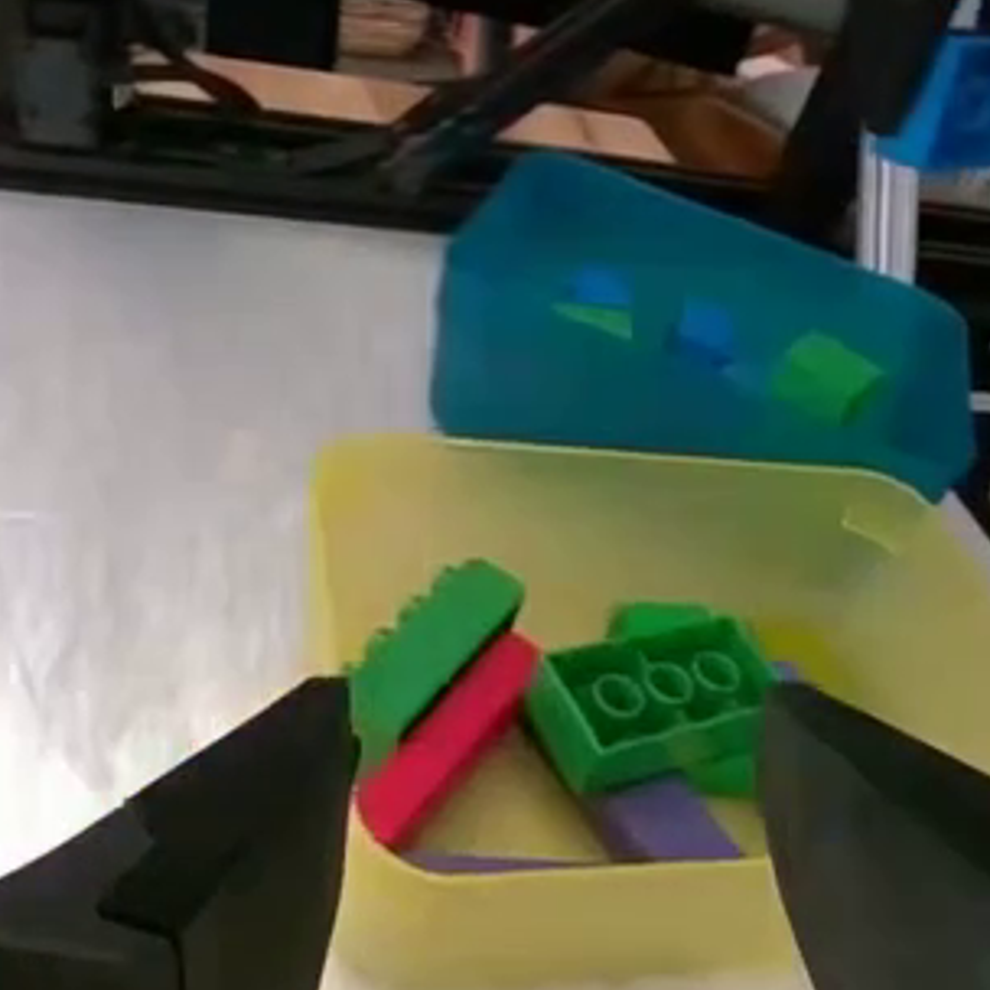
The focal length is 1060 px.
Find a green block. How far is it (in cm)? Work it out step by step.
Location: (460, 613)
Edge pixels: (386, 629), (448, 686)
Size in pixels = sqrt((448 - 386)^2 + (686 - 629)^2) = 84 px
Actual size: about 2.2 cm
Distance from the camera = focal length * actual size / size in pixels = 1060 * 2.2 / 84 = 27.8 cm
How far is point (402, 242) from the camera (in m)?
0.49
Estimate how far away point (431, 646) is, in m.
0.27
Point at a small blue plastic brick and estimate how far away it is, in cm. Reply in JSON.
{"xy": [959, 131], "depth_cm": 27.3}
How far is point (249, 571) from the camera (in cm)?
32.5
